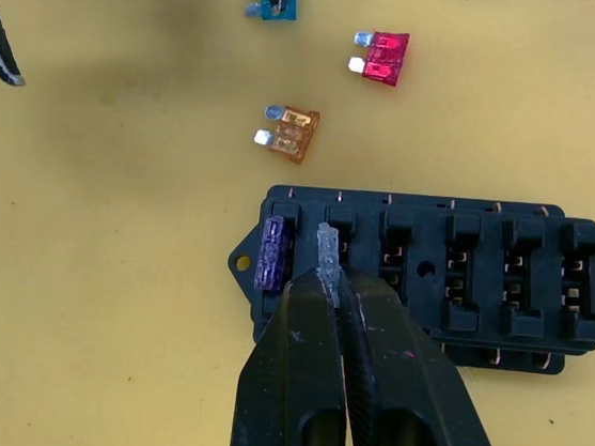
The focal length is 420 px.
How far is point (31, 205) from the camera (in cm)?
14.4
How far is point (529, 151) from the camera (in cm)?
13.5
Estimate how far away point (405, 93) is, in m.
0.140
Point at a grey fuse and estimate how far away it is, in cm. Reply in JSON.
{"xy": [327, 256], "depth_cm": 10.3}
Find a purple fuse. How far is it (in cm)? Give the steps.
Location: (270, 256)
Edges: (267, 291), (279, 217)
Apparent span = √((279 - 267)² + (291 - 217)²) = 75 px
Actual span ≈ 2.2 cm
Distance from the camera = focal length × actual span / apparent span = 420 × 2.2 / 75 = 12.3 cm
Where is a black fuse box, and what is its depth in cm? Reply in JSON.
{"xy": [452, 279], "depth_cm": 12.2}
